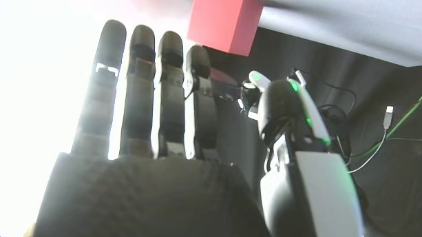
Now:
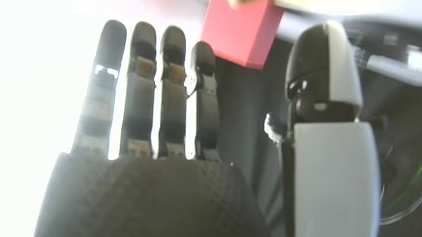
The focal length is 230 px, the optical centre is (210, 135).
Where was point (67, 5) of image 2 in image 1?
[65, 11]
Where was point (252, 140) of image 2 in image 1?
[251, 133]
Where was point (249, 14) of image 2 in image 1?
[229, 8]
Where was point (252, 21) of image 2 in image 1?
[232, 14]
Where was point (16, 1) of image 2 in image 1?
[19, 10]
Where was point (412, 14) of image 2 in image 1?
out of view
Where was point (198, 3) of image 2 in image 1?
[188, 2]
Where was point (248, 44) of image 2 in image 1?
[229, 35]
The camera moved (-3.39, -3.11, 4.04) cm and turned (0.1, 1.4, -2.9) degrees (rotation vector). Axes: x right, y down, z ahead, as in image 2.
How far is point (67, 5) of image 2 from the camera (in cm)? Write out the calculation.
Match in image 1: (65, 11)
Lens distortion: too large to triangulate
Estimated depth ≈ 55.7 cm
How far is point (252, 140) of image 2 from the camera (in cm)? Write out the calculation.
Match in image 1: (251, 133)
Lens distortion: small
Without the rotation = (251, 133) rotated by (-0.1, -1.4, 2.9) degrees = (245, 135)
Disparity in x = 245 − 252 = -7 px, too small to triangulate
Estimated depth ≈ 135.1 cm
